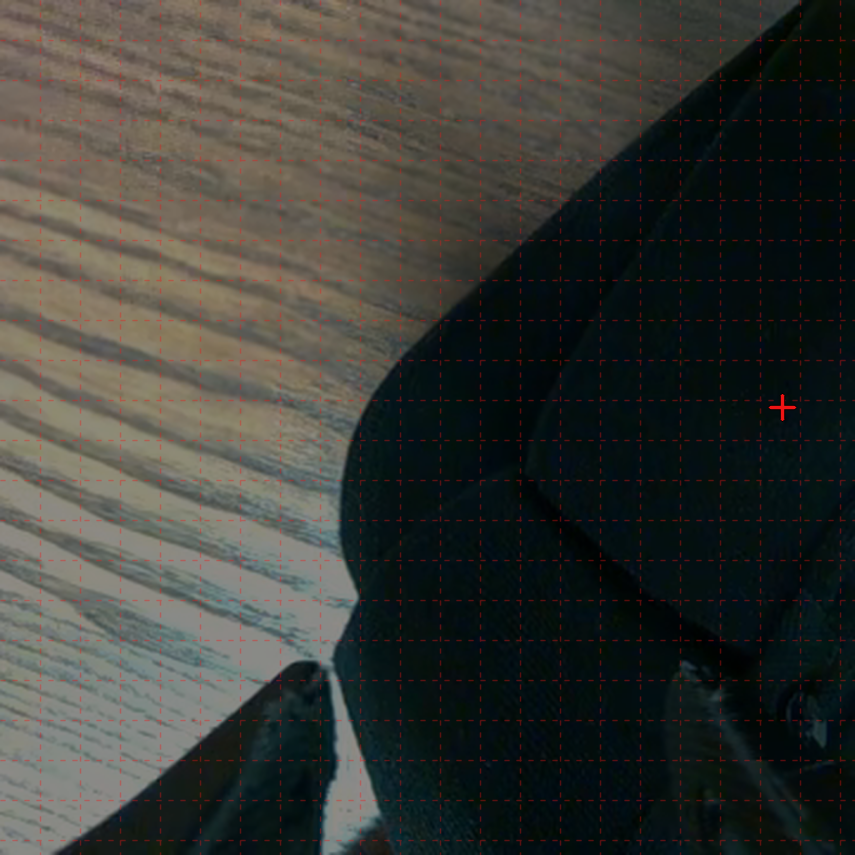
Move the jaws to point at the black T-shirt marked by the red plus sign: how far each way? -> 45 millimeters to the right, 21 millimeters up.
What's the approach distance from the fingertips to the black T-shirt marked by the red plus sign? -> ~41 millimeters.
